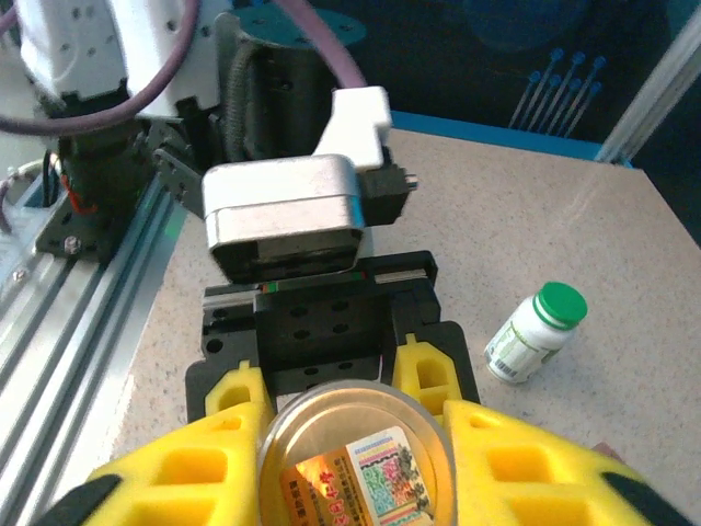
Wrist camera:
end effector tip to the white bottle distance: 29.8cm
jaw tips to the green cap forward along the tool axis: 22.8cm
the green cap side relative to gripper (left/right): right
